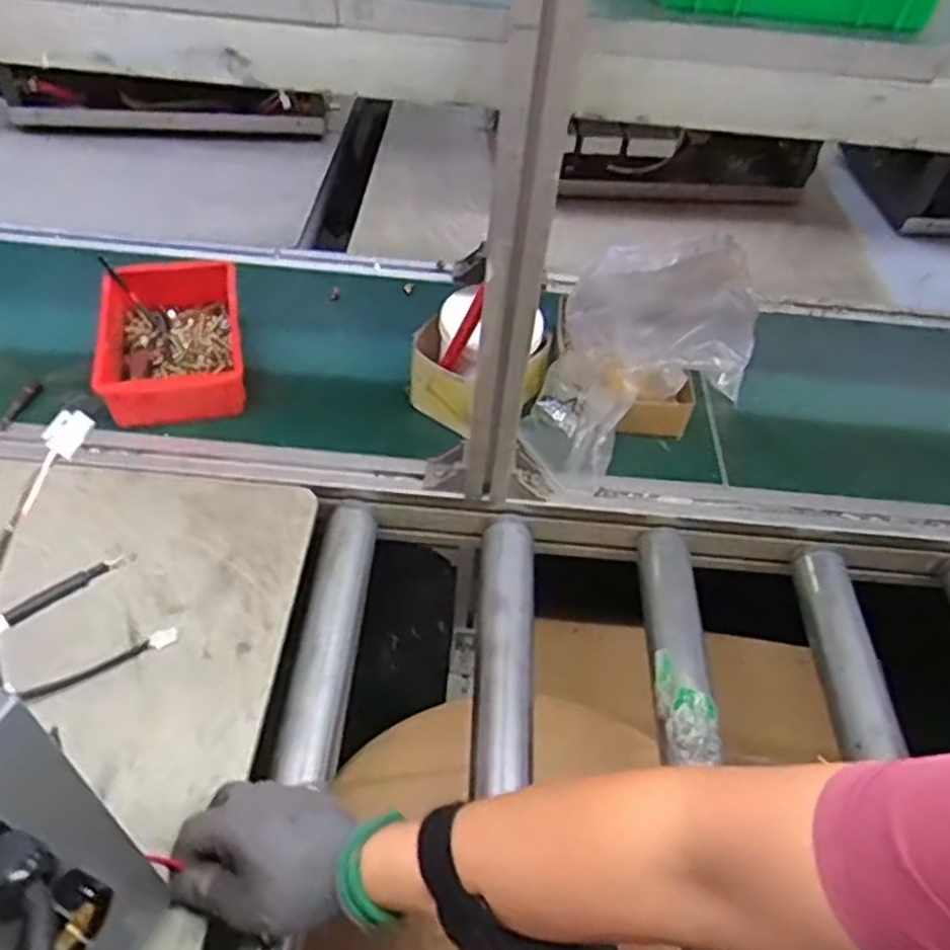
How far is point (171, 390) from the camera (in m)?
0.759
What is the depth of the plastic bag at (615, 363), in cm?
77.1
